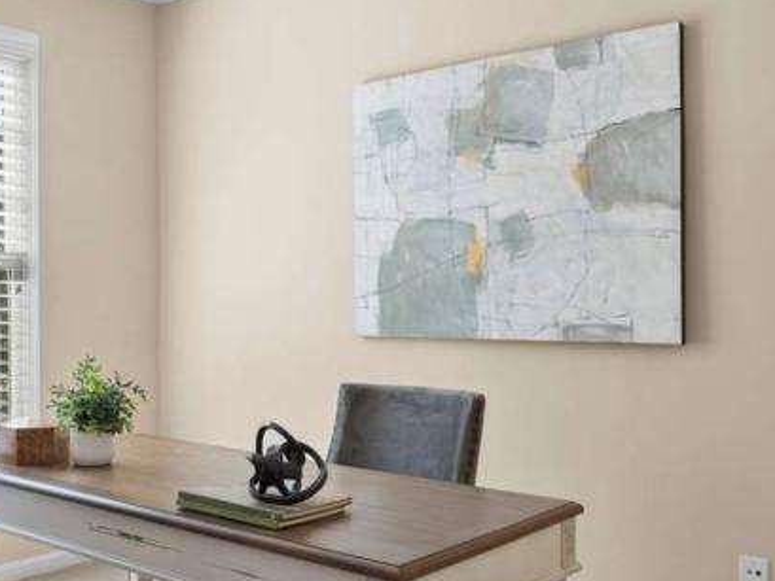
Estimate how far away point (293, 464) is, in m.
1.85
